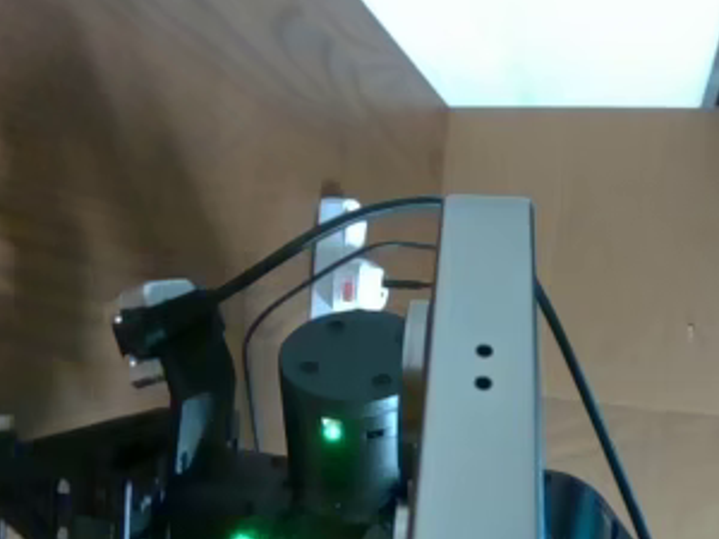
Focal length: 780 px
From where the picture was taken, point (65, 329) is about 42.3 cm away.
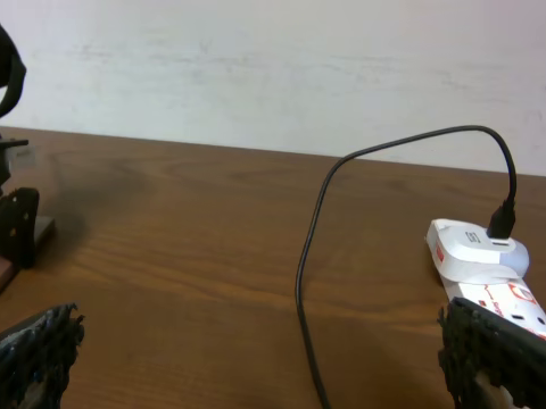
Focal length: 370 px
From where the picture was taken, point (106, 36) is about 57.1 cm away.
